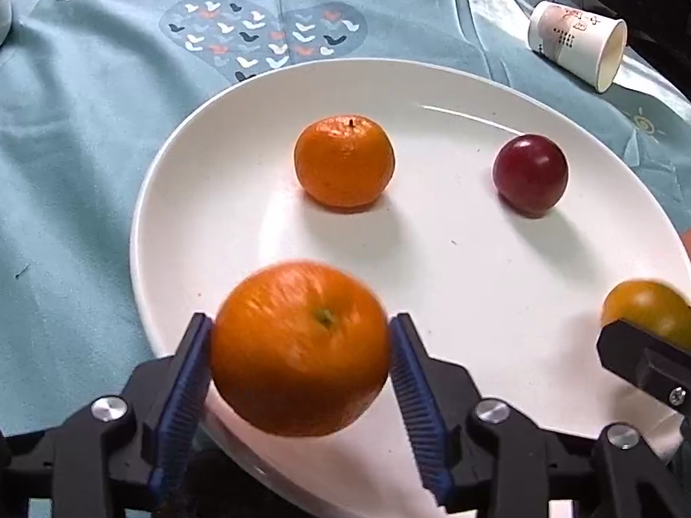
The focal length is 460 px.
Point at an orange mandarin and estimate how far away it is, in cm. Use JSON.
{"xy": [299, 347], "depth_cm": 9.3}
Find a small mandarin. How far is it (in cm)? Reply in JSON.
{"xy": [345, 161], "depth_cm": 19.2}
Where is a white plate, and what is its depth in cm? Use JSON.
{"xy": [380, 476], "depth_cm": 12.3}
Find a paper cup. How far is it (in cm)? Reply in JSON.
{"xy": [577, 44], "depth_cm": 32.6}
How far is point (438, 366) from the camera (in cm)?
9.3
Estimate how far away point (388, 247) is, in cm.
19.6
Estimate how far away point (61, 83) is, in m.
0.27
